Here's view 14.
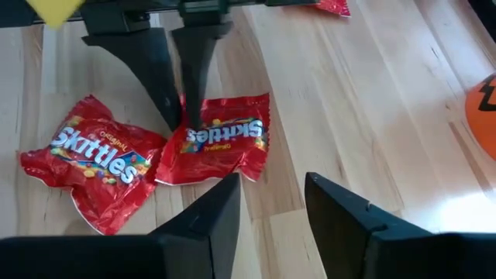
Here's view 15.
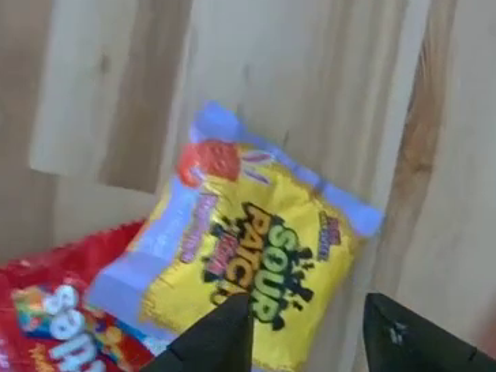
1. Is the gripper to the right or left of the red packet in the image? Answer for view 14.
right
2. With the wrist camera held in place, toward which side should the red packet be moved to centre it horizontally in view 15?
right
